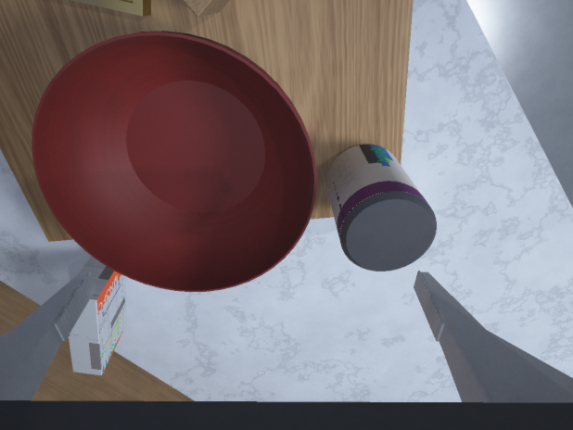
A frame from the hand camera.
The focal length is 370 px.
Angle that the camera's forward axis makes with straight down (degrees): 30
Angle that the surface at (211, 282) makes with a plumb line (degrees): 3
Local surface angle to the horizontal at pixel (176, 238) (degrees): 48
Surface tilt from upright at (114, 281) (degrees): 0
